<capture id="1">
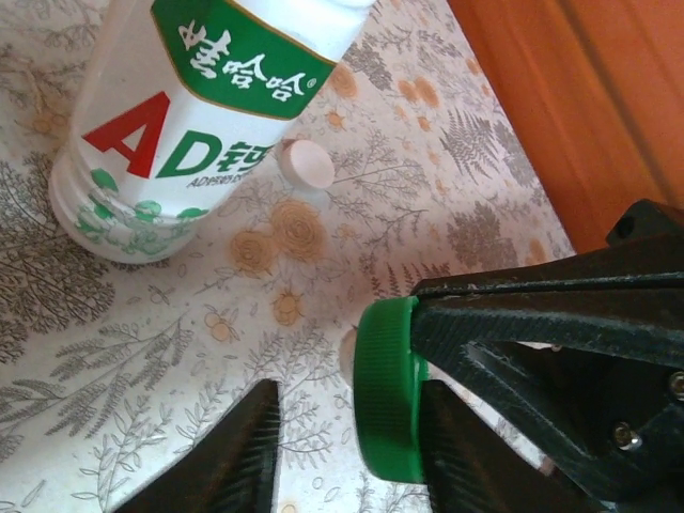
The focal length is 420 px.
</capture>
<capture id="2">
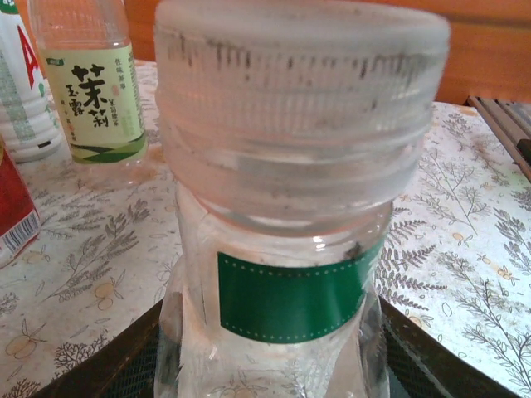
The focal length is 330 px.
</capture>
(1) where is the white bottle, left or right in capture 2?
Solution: left
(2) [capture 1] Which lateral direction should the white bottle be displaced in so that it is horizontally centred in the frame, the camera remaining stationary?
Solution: right
